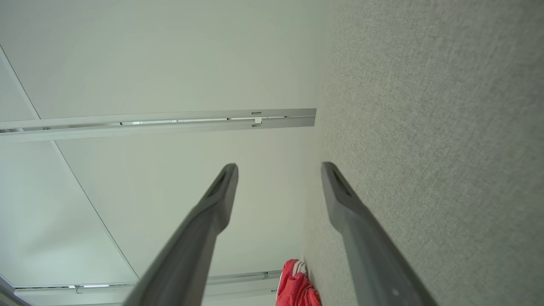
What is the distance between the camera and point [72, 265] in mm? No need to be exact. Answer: 1161
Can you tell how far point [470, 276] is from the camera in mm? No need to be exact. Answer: 122
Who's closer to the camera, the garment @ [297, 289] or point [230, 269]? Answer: garment @ [297, 289]
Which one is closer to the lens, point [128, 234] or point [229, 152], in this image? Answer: point [229, 152]
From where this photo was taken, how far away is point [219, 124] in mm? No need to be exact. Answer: 791
